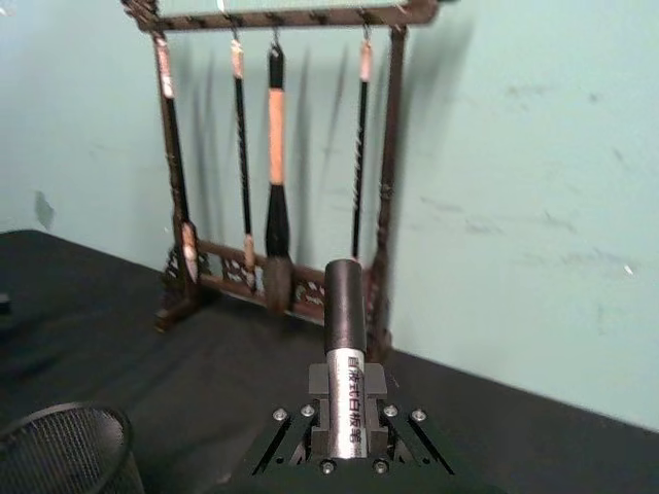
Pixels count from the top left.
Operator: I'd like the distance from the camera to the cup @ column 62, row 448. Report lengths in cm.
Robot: 25.4cm
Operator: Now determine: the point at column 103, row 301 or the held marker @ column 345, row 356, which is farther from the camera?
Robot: the point at column 103, row 301
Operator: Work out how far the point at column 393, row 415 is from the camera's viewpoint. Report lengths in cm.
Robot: 13.9cm
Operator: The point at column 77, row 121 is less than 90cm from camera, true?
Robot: yep
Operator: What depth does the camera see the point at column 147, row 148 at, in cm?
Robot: 55.7cm
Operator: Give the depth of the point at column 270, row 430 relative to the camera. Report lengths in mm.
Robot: 129mm
